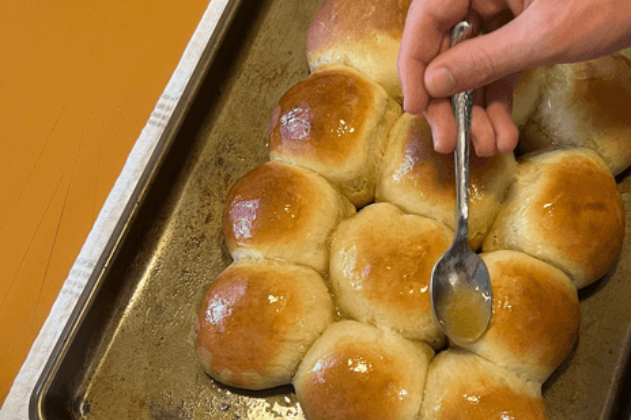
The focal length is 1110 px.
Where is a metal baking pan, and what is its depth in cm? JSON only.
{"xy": [181, 252], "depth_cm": 65.3}
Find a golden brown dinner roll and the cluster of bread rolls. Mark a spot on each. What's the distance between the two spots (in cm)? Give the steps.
Golden brown dinner roll: at (388, 269), depth ≈ 60.9 cm
Cluster of bread rolls: at (392, 234), depth ≈ 62.0 cm
Difference across the image ≈ 1.9 cm
Depth difference = 62.0 - 60.9 = 1.1 cm
Distance = √(difference across the image² + depth difference²) = √(1.9² + 1.1²) = 2.2 cm
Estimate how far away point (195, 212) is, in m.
0.660
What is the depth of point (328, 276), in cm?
63.9
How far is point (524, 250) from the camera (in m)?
0.631
